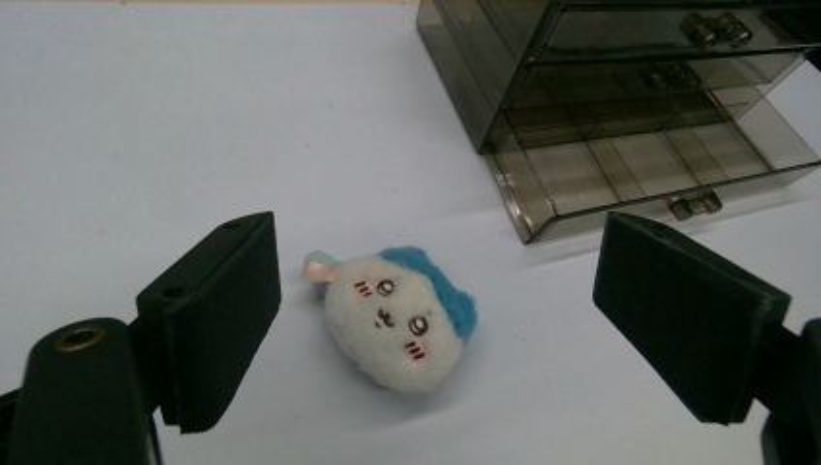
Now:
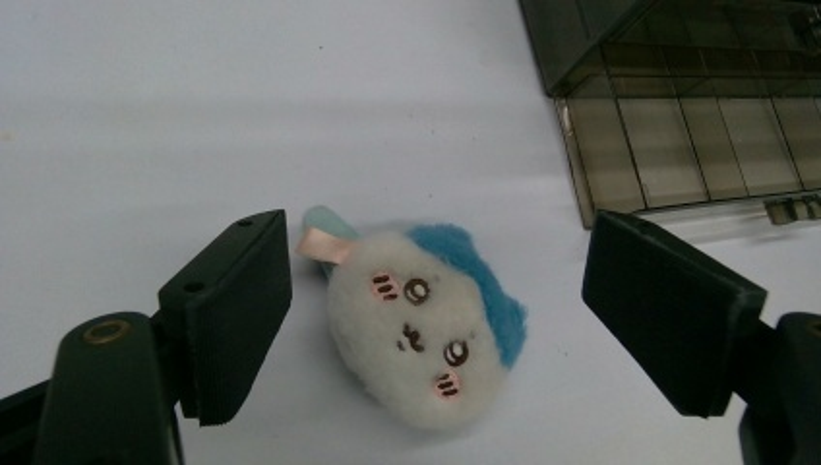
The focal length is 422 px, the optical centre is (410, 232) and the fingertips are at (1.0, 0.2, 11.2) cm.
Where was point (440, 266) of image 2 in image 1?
[400, 269]
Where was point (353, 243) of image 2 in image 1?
[339, 266]
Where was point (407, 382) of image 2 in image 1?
[386, 350]
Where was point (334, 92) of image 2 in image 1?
[318, 172]
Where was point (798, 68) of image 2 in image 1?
[673, 106]
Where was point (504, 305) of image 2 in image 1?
[453, 293]
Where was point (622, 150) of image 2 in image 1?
[538, 184]
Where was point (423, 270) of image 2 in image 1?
[388, 273]
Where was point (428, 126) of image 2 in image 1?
[391, 187]
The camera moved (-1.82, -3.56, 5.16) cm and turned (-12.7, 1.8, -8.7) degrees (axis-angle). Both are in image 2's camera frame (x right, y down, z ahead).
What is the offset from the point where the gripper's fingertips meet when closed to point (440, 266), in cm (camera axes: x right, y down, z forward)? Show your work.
Same point in image 1: (400, 269)
Lens distortion: small
Corrected for the turn = (400, 269) rotated by (12.7, -1.8, 8.7) degrees = (388, 172)
Disparity in y = 172 - 266 = -94 px
Pixels from centre = 172 - 232 = -60 px
Depth = (focal length · move down - pixels from centre · move ahead) / disparity = (422 · (-3.56) - (-60) · 5.16) / (-94) = (-1502.32 - (-309.6)) / (-94) = -1192.72 / (-94) = 12.7 cm
Right of the camera = (x - centre x) · depth / focal length = (440 - 410) · 12.7 / 422 = 0.9 cm
Down from the camera = (y - centre y) · depth / focal length = (266 - 232) · 12.7 / 422 = 1.0 cm
From the fingertips = (right, down, depth) - fingertips = (0.9, 1.0, 12.7) - (1.0, 0.2, 11.2) = (-0.1, 0.8, 1.5) cm
Is that point where the fingertips would close? maybe
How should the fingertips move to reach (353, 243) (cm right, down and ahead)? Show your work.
Same point in image 1: (339, 266)
Lens distortion: small
Corrected for the turn = (339, 266) rotated by (12.7, -1.8, 8.7) degrees = (327, 160)
Disparity in y = 160 - 243 = -83 px
Pixels from centre = 160 - 232 = -72 px
Depth = (focal length · move down - pixels from centre · move ahead) / disparity = (422 · (-3.56) - (-72) · 5.16) / (-83) = (-1502.32 - (-371.52)) / (-83) = -1130.8 / (-83) = 13.6 cm
Right of the camera = (x - centre x) · depth / focal length = (353 - 410) · 13.6 / 422 = -1.8 cm
Down from the camera = (y - centre y) · depth / focal length = (243 - 232) · 13.6 / 422 = 0.4 cm
From the fingertips = (right, down, depth) - fingertips = (-1.8, 0.4, 13.6) - (1.0, 0.2, 11.2) = (-2.8, 0.2, 2.4) cm
Is that point where the fingertips would close? no
